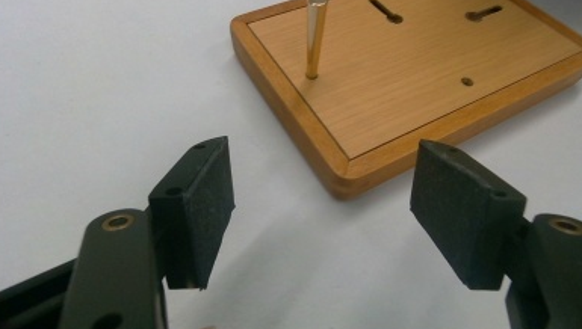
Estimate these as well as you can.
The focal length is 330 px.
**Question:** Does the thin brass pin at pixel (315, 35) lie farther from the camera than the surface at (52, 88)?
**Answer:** no

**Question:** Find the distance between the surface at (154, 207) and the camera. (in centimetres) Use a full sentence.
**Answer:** The distance from the camera to the surface at (154, 207) is 7.4 cm.

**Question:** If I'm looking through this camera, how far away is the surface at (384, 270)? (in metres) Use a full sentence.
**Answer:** The z-distance from the camera to the surface at (384, 270) is 0.130 m.

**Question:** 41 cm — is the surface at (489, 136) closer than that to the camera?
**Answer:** yes

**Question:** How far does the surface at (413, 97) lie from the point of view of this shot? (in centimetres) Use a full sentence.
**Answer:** The surface at (413, 97) is at a depth of 15.5 cm.

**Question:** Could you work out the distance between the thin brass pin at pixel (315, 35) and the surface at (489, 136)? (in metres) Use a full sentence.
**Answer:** The Euclidean distance from the thin brass pin at pixel (315, 35) to the surface at (489, 136) measures 0.105 m.

